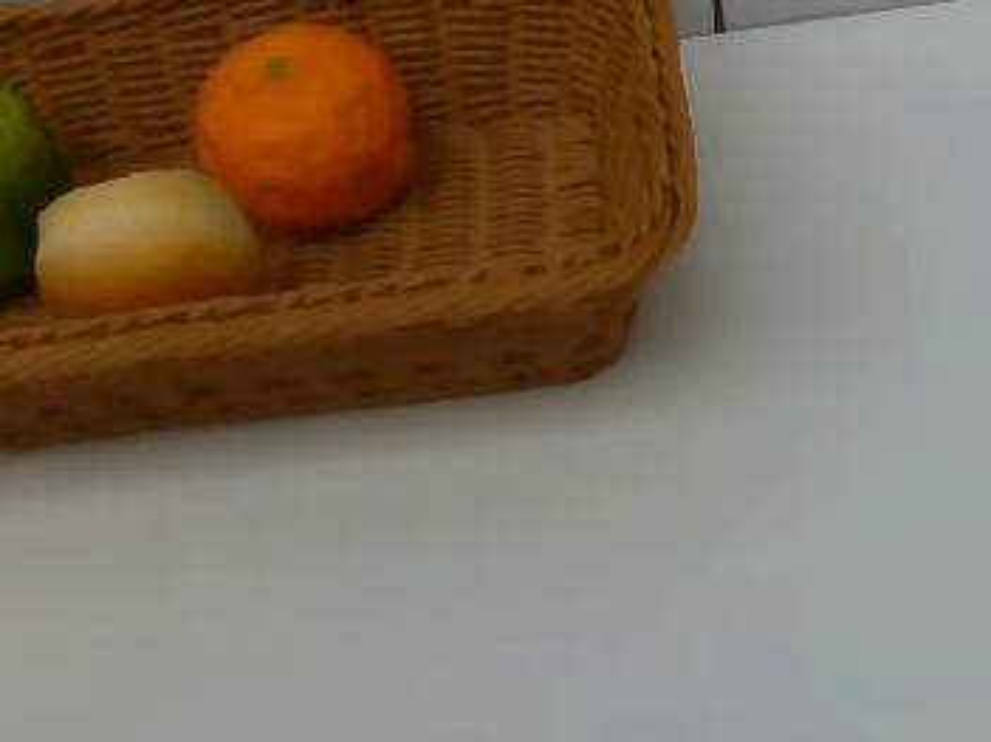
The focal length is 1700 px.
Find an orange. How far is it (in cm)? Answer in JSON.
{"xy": [303, 128], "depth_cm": 56.4}
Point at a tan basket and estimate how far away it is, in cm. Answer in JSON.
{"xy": [535, 55], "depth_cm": 62.9}
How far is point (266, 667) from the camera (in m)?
0.484
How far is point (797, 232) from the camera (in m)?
0.591
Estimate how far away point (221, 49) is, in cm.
61.9
